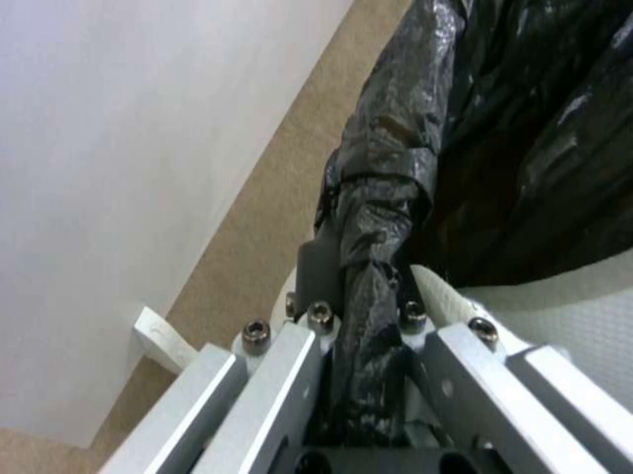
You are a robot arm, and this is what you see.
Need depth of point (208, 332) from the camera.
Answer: about 49.1 cm
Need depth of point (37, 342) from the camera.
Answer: about 23.2 cm
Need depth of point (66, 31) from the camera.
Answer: about 16.5 cm
